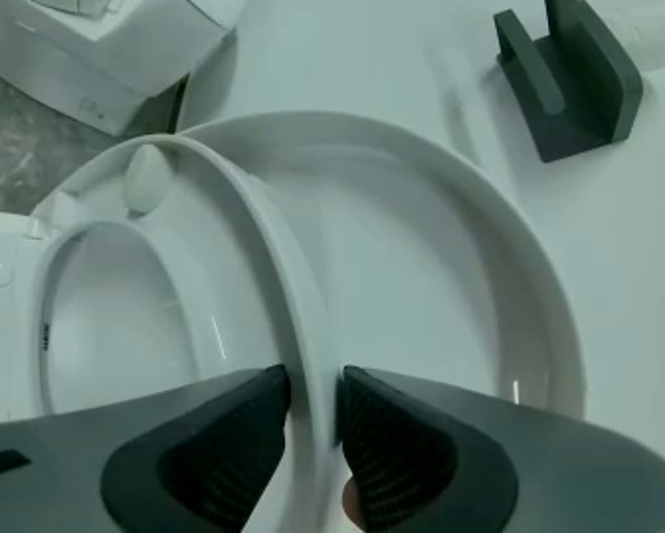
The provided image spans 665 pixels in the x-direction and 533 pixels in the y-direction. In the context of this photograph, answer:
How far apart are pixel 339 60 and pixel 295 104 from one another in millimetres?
116

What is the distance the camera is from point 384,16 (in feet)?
1.359

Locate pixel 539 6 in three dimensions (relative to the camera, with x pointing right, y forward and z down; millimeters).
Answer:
(282, 261, -328)

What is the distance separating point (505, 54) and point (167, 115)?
108.7 cm

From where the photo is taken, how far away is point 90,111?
0.643 meters

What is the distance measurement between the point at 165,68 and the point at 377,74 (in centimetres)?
47.8

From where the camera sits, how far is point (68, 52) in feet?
1.398

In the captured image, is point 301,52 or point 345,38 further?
point 301,52

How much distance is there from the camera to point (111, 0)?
404mm

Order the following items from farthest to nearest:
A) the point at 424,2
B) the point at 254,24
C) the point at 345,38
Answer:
the point at 254,24, the point at 345,38, the point at 424,2

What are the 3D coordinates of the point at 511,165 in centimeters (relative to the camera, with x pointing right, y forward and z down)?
(19.4, 28.3, -10.3)

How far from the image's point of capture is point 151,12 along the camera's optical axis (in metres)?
0.382

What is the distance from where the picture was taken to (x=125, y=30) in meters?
0.402

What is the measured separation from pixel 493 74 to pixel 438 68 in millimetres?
80

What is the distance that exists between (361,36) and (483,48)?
23.7 centimetres

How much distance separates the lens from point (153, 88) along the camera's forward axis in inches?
22.16

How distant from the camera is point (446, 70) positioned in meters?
0.339

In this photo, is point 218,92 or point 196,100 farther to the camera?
point 196,100

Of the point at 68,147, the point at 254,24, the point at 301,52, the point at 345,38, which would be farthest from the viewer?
the point at 254,24

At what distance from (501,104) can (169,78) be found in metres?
0.675

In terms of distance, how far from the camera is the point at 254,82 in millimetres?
625

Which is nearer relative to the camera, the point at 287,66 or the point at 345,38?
the point at 345,38

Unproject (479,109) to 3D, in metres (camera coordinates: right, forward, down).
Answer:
(0.180, 0.309, -0.182)
